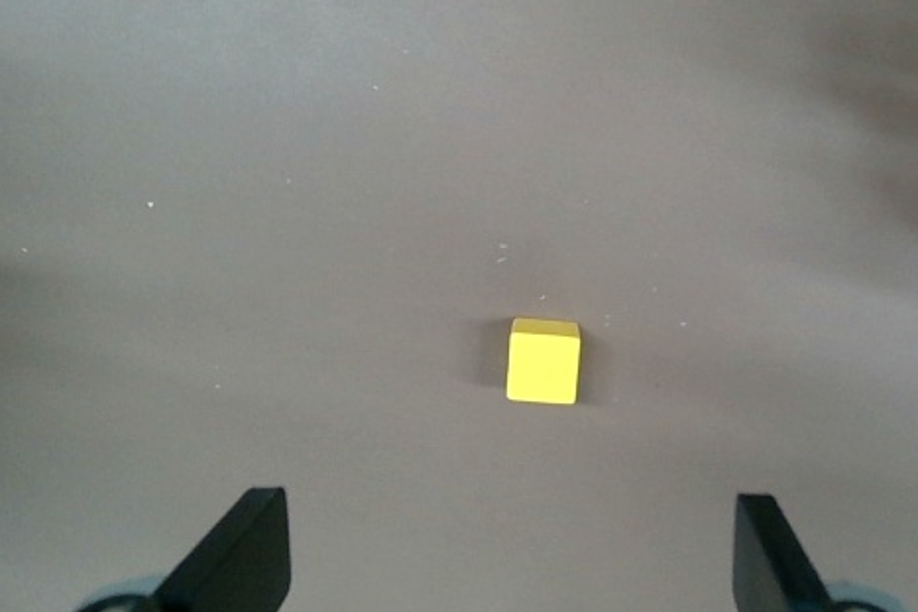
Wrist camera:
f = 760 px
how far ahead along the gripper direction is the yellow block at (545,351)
0.374 metres
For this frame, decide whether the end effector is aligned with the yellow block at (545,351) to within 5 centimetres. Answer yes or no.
No
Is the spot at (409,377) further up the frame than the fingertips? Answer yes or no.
Yes
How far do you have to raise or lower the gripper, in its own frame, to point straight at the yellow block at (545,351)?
Down by 0.066 metres
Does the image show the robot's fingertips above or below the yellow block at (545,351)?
Below
